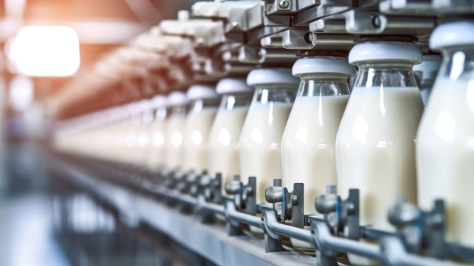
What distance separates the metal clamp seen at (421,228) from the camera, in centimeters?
The z-distance from the camera to the metal clamp seen at (421,228) is 85 centimeters.
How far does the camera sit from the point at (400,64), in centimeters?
The point at (400,64) is at a depth of 102 centimeters.
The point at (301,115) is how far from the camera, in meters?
In camera coordinates, the point at (301,115) has a depth of 1.15 meters.
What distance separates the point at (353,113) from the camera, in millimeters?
The point at (353,113) is at a depth of 1004 millimeters.
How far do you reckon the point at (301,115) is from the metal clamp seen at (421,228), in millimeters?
The straight-line distance between the point at (301,115) and the metal clamp seen at (421,228) is 325 millimeters.
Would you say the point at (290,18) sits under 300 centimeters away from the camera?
Yep.
